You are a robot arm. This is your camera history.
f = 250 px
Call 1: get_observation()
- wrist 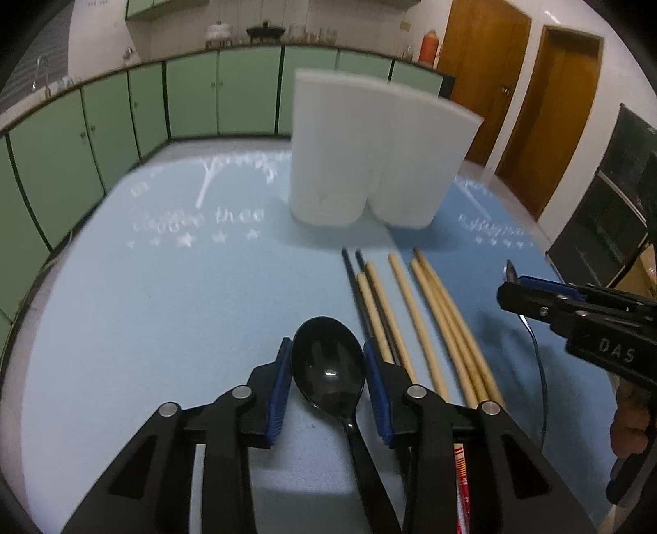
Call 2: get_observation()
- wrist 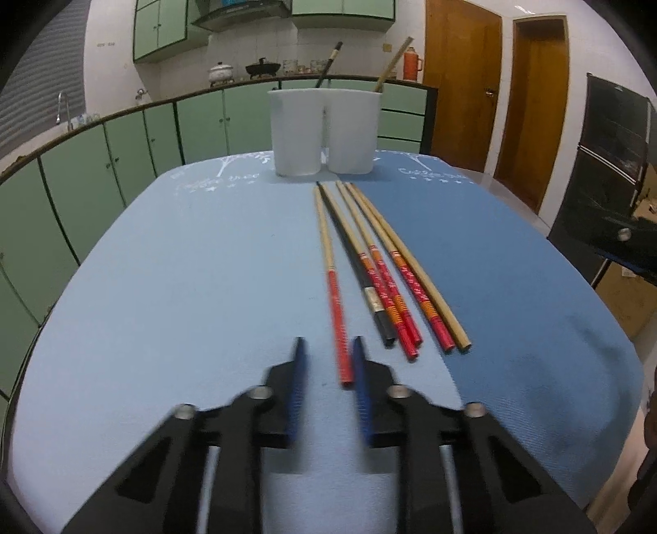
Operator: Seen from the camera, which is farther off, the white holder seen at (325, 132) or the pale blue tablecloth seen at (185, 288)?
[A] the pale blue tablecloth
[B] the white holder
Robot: B
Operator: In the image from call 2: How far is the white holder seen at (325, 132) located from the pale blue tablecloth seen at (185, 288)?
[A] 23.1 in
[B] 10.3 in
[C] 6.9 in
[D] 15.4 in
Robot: B
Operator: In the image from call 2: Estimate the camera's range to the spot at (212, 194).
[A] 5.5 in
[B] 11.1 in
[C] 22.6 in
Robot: B
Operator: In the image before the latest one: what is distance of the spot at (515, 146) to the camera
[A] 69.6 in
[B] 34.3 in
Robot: A
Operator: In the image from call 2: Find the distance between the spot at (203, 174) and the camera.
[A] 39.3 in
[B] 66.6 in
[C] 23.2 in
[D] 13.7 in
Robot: D
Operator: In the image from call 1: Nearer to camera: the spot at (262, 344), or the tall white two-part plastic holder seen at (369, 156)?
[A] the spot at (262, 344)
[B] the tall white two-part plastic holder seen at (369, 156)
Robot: A
